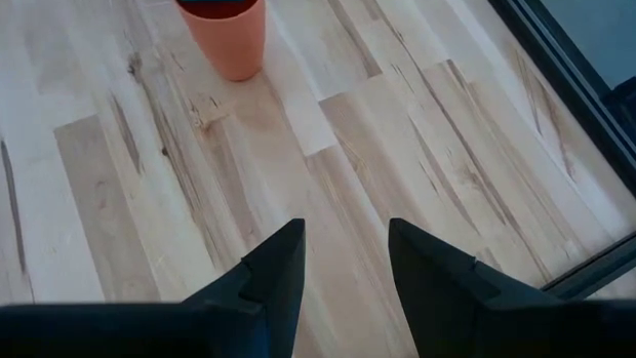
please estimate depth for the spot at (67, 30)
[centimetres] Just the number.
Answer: 37.4
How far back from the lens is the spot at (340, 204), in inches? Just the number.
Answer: 13.4
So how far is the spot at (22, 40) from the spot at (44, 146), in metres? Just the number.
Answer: 0.134
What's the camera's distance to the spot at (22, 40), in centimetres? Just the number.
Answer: 36.6
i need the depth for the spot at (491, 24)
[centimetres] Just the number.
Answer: 42.0
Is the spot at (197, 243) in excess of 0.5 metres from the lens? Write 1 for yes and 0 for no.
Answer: 0
